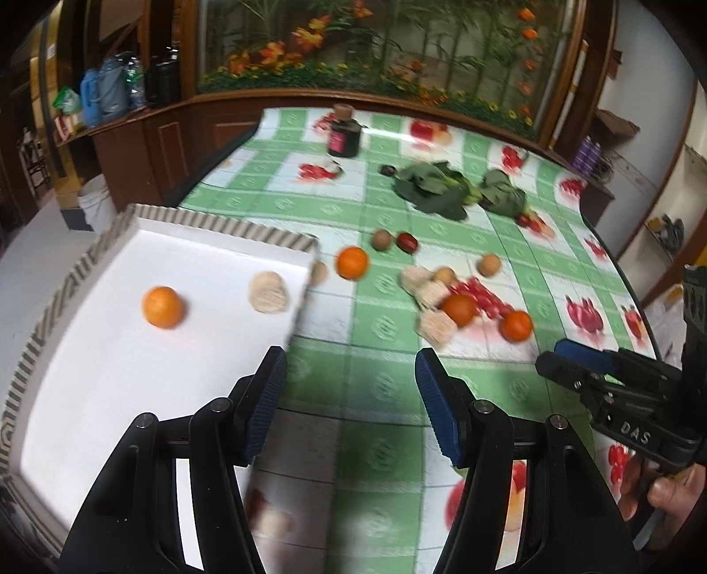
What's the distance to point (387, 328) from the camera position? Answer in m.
0.226 m

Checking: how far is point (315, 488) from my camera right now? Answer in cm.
13.7 cm

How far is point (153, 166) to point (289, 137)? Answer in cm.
105.3 cm

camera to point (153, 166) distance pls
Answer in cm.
99.7 cm

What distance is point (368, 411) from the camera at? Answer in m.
0.178 m

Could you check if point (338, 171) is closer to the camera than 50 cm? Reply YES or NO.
YES

